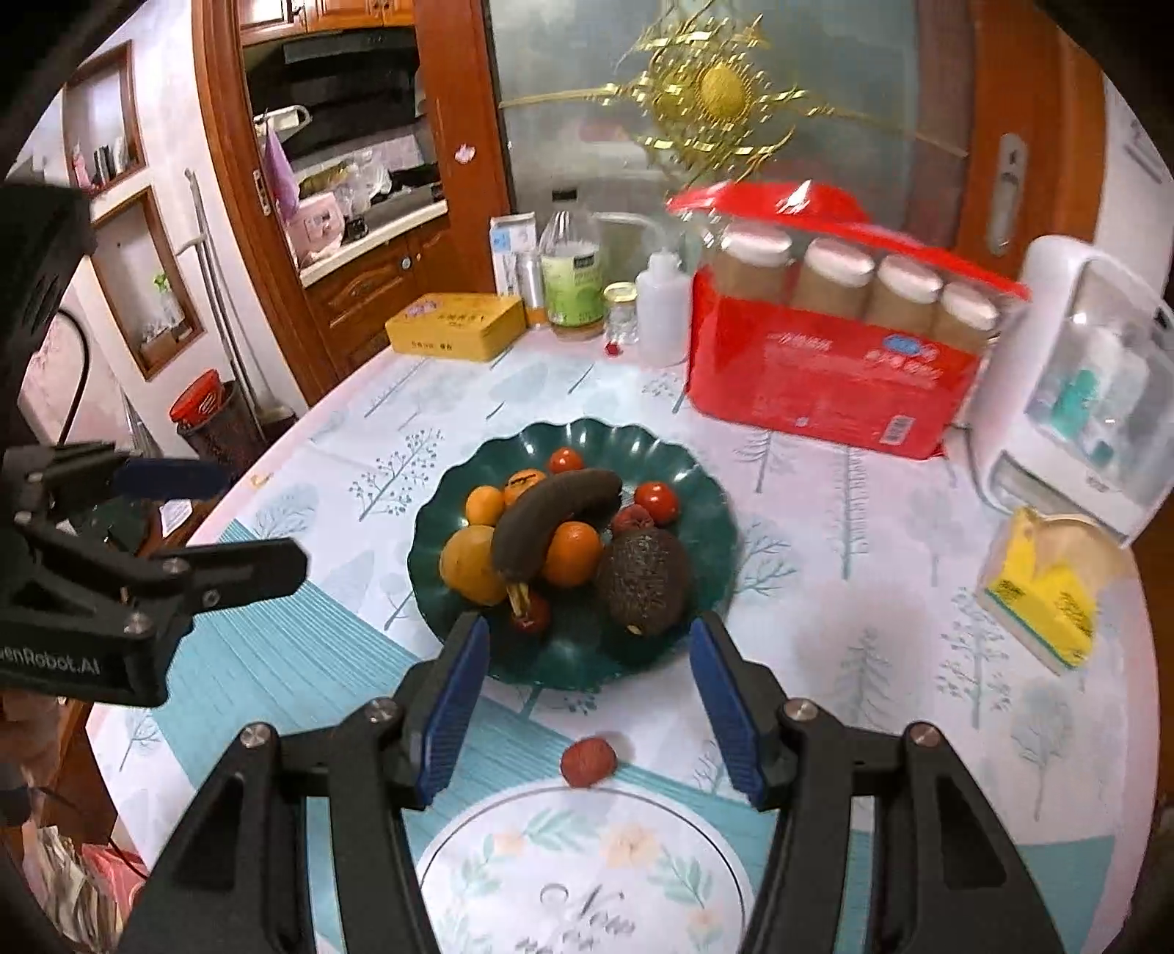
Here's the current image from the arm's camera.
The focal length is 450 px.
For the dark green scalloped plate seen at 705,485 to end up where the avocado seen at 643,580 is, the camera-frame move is 5.9 cm left, 5.9 cm down and 8.5 cm back.
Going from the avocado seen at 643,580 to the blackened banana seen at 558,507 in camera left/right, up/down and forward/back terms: 5.1 cm left, 4.2 cm up and 4.2 cm forward.
